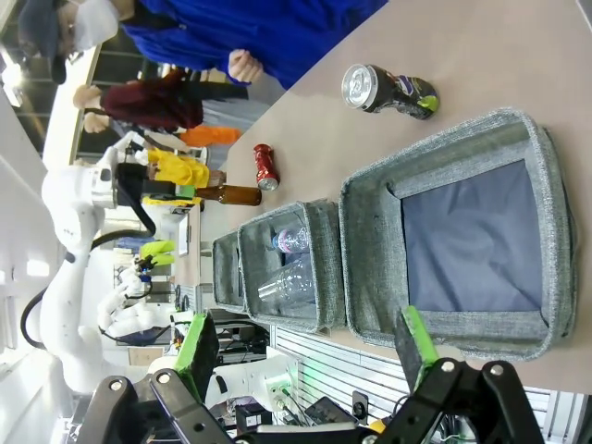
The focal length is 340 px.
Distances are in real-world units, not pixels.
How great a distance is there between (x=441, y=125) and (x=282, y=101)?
53.6cm

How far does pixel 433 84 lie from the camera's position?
41.2 cm

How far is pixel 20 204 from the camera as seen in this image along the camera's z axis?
2.814 metres

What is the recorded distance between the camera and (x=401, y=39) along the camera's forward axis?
46.1 centimetres

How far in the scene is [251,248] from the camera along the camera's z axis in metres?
0.778

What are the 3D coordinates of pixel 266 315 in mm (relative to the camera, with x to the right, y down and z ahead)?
(-64, 186, 701)

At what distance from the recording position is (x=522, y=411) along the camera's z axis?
7.1 centimetres

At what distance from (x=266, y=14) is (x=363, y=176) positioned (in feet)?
1.571

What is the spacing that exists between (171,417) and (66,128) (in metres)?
5.662

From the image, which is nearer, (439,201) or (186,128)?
(439,201)

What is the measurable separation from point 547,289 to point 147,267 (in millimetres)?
2738

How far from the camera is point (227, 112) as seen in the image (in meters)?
2.342

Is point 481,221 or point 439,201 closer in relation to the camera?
point 481,221

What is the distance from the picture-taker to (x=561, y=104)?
0.253m

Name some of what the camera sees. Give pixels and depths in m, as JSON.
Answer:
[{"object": "Can basket", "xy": [555, 232], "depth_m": 0.213}]

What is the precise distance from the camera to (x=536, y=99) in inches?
11.01

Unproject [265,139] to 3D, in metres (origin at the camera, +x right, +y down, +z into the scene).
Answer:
(-0.091, -0.258, 0.932)

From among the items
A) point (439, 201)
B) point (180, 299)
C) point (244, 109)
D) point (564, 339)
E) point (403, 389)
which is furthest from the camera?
point (180, 299)
